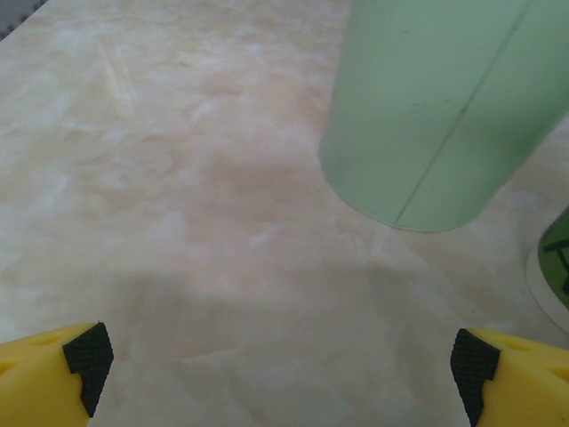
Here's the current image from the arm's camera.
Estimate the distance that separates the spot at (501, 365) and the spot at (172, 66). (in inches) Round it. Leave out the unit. 11
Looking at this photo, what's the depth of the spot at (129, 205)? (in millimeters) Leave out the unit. 186
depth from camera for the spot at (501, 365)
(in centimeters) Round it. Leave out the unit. 8
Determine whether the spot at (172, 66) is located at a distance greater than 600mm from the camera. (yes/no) no
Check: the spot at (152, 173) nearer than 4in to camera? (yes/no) no
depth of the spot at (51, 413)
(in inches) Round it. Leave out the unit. 3
